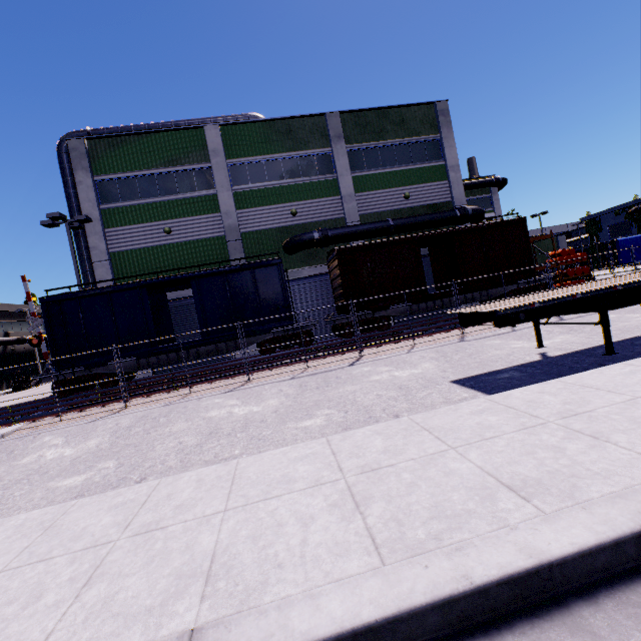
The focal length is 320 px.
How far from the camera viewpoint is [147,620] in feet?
6.88

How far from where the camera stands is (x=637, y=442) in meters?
3.01

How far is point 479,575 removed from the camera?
1929 mm

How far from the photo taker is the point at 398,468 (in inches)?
133

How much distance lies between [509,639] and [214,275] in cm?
1569

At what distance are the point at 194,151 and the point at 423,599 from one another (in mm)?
23967

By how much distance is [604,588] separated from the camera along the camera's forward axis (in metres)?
1.93

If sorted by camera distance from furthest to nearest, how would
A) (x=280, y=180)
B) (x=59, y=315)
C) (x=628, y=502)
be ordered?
(x=280, y=180) → (x=59, y=315) → (x=628, y=502)

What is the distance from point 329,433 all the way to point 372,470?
8.65 feet

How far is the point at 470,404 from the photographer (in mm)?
4797

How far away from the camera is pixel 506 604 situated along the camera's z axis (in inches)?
75.0

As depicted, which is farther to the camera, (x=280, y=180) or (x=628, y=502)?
(x=280, y=180)

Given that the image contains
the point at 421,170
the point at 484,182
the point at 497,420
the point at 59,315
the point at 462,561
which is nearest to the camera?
the point at 462,561

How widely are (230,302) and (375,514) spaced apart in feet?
46.2

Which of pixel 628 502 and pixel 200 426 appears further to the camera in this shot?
pixel 200 426

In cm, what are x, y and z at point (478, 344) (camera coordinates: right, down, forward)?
(534, 80, 1085)

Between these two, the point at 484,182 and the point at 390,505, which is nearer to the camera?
the point at 390,505

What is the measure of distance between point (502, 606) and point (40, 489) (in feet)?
25.2

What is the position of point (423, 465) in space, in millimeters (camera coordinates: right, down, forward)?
(1070, 1509, 3342)

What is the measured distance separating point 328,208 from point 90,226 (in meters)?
14.7

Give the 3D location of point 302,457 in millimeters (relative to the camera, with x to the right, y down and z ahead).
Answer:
(-224, 1746, 4094)

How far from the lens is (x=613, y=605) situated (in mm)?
1823

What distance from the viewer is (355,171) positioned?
72.1 feet
